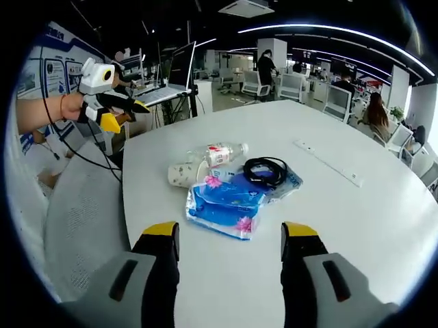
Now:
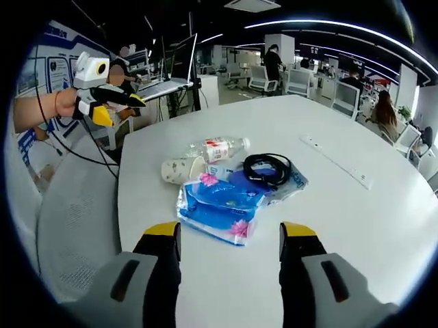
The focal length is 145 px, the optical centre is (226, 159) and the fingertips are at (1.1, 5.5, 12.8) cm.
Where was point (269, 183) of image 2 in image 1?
[268, 183]
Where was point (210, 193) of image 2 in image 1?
[216, 194]
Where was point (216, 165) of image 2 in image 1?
[218, 168]
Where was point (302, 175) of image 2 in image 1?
[297, 175]
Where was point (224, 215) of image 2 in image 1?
[230, 213]
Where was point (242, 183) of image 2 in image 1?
[244, 184]
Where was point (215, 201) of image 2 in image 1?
[222, 200]
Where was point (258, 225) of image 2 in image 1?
[260, 221]
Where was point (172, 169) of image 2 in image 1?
[178, 173]
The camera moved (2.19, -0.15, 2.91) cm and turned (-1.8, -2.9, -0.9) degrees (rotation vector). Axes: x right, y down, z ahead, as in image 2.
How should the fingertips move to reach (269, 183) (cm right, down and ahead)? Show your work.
Same point in image 1: (268, 183)
Lens distortion: small
Without the rotation = (268, 183) rotated by (1.8, 2.9, 0.9) degrees = (276, 179)
Parallax in x = 276 − 269 = 7 px, too small to triangulate
Depth ≈ 27.7 cm
Right of the camera ≈ 8.7 cm
Down from the camera ≈ 4.7 cm
From the fingertips = (right, down, depth) − fingertips = (8.7, 4.7, 27.7) − (1.1, 5.5, 12.8) = (7.6, -0.8, 14.9) cm
Is that point where the fingertips would close? no
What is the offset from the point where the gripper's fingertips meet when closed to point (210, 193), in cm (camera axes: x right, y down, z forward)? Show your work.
Same point in image 1: (216, 194)
Lens distortion: small
Without the rotation = (216, 194) rotated by (1.8, 2.9, 0.9) degrees = (223, 189)
Parallax in x = 223 − 210 = 13 px
Pixels from centre = 223 − 226 = -3 px
Depth = (focal length × move right − pixels from centre × move ahead) ÷ parallax = (145 × 2.19 − (-3) × 2.91) ÷ 13 = (317.55 − (-8.73)) ÷ 13 = 326.28 ÷ 13 = 25.1 cm
Right of the camera = (x − centre x) × depth ÷ focal length = (210 − 226) × 25.1 ÷ 145 = -2.8 cm
Down from the camera = (y − centre y) × depth ÷ focal length = (193 − 159) × 25.1 ÷ 145 = 5.9 cm
From the fingertips = (right, down, depth) − fingertips = (-2.8, 5.9, 25.1) − (1.1, 5.5, 12.8) = (-3.9, 0.4, 12.3) cm
Is that point where the fingertips would close? no
